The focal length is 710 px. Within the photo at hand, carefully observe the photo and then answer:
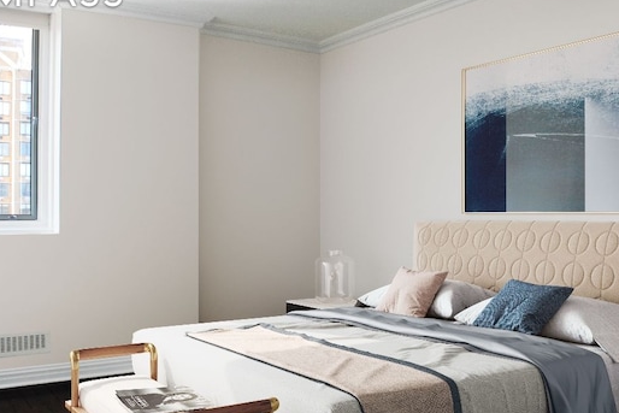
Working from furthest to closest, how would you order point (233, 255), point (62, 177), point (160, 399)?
point (233, 255) → point (62, 177) → point (160, 399)

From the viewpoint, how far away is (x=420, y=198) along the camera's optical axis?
4.96 m

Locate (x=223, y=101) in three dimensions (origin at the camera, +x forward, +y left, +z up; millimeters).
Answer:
(5506, 669, 813)

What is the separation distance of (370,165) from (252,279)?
1.31 m

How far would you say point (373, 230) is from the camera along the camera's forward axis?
539 centimetres

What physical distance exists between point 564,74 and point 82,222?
10.3 feet

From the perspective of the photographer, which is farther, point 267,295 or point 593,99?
point 267,295

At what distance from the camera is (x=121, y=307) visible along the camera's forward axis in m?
4.88

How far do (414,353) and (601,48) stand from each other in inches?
78.9

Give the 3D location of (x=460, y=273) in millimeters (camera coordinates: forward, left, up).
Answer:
(4419, -935, -418)

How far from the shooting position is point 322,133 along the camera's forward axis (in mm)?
5969

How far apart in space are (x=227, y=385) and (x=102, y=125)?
2624mm

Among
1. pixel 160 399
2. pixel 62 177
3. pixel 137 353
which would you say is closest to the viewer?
pixel 160 399

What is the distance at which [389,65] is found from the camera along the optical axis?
17.3ft

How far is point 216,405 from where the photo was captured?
279 cm

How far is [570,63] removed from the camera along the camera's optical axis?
398 cm

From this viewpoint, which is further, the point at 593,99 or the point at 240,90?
the point at 240,90

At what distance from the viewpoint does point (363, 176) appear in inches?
217

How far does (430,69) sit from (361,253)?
1496mm

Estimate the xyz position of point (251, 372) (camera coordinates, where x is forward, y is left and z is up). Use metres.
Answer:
(2.70, 0.22, -0.63)

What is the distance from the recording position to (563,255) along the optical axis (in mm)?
3826

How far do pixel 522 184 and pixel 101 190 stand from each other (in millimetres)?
2735

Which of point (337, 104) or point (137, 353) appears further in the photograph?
point (337, 104)
